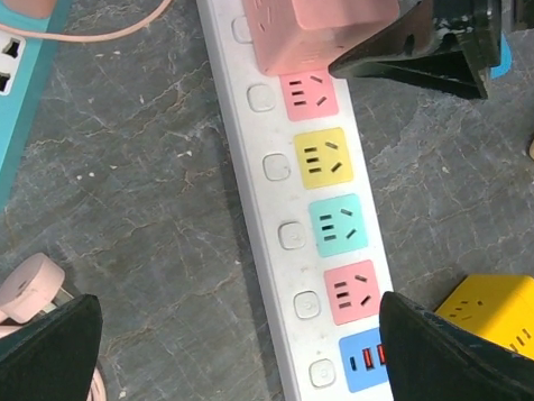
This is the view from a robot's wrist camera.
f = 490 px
After mirroring the image left-to-right, would the yellow cube @ [499, 306] sit to the left or right of the white power strip? Format: JSON
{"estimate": "left"}

Sliding the white power strip toward the yellow cube @ [499, 306]? Push it right or left, as the camera sees it? Format: JSON
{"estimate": "right"}

In a Cartesian frame with y pointing up over the image, would subtracting the y of the yellow cube @ [499, 306] from the y of the white power strip give a negative or positive number? Format: JSON
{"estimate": "positive"}

